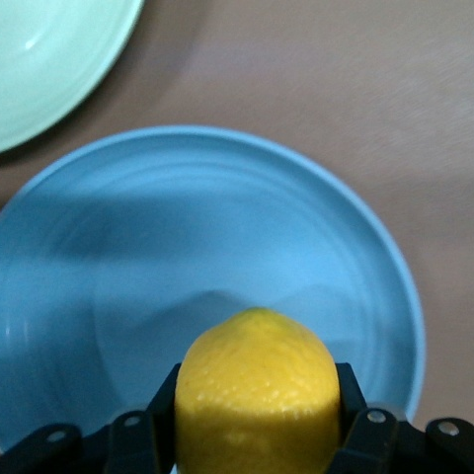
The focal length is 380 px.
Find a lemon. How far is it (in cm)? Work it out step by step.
Pixel: (257, 395)
Edge pixels: (176, 391), (339, 391)
Span in the image = 339 - 176 = 163 px
Actual span: about 5.4 cm
Distance = focal length * actual span / span in the image = 380 * 5.4 / 163 = 12.6 cm
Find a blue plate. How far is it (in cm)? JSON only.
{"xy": [155, 232], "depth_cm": 16.7}
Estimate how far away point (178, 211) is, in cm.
16.5
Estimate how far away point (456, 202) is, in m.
0.171
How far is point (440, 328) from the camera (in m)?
0.182
